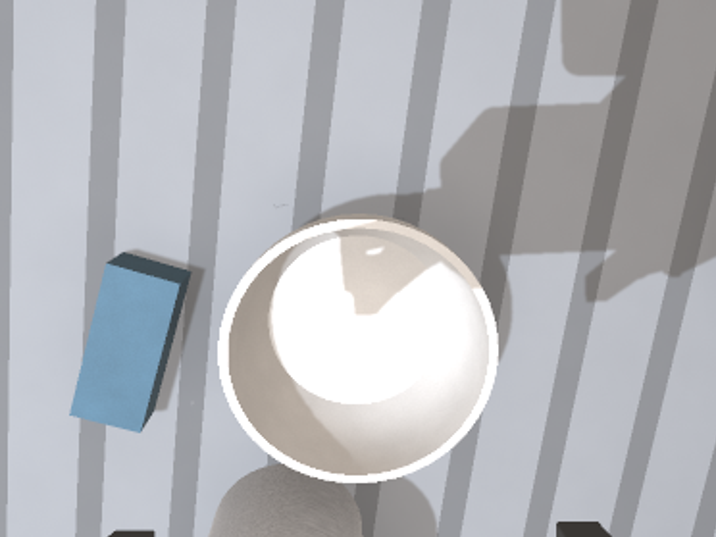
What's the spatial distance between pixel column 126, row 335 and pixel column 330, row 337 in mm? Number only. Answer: 89
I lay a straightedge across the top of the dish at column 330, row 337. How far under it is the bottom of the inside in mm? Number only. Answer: 44
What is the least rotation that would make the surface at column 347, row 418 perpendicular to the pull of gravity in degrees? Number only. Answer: 62
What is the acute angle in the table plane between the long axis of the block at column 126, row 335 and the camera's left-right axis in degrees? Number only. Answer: 73
